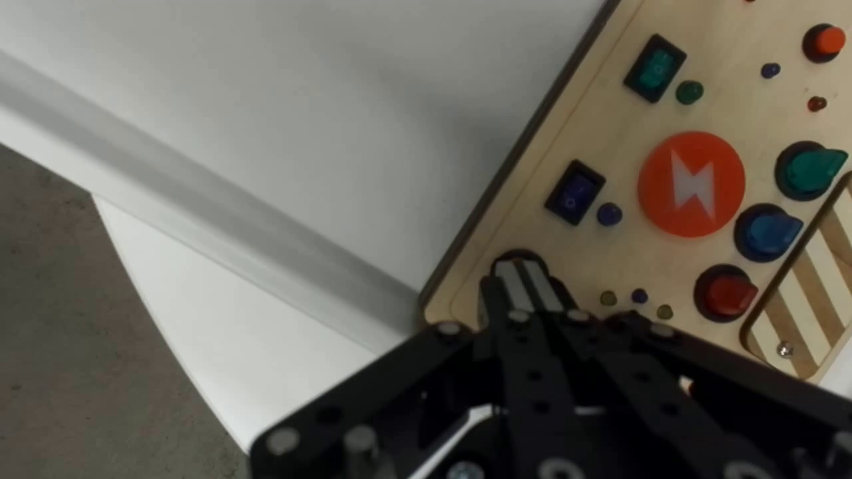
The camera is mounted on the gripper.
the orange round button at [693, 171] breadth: 3.9 cm
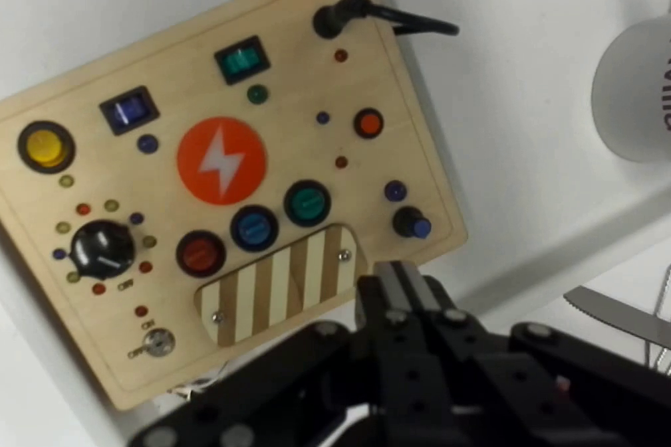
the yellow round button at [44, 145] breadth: 1.5 cm
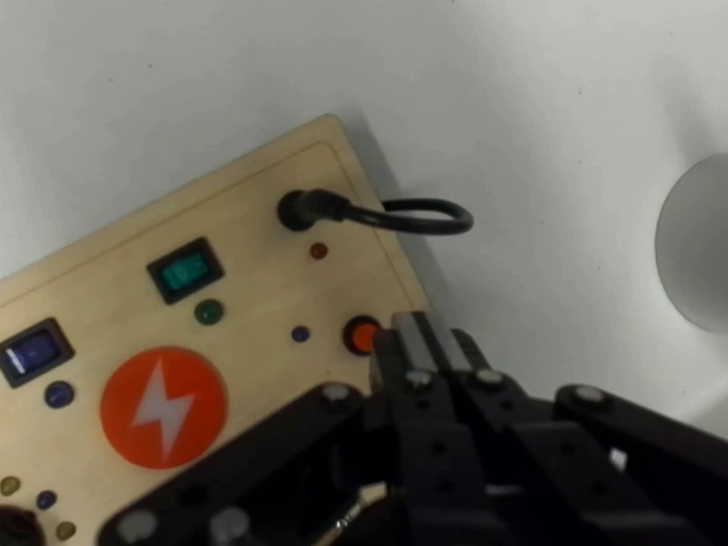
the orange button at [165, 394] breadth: 4.0 cm
